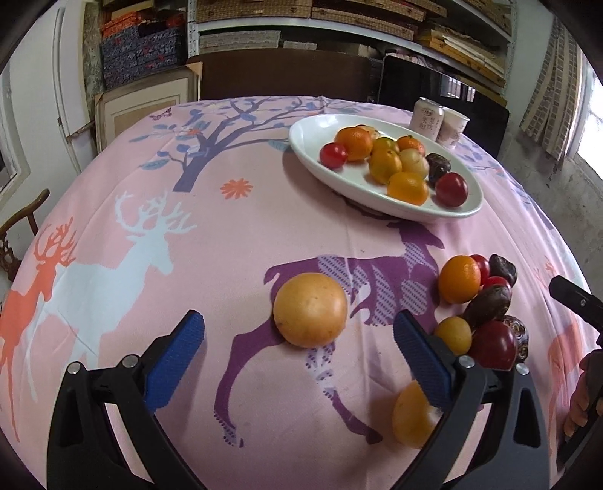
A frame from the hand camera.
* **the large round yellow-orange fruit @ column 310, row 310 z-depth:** 11.6 centimetres.
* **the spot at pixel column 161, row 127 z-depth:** 35.1 centimetres.
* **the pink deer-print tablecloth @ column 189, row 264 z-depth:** 16.0 centimetres.
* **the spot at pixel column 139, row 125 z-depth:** 37.0 centimetres.
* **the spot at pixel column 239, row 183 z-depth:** 22.9 centimetres.
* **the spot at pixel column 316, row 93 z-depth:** 94.0 centimetres.
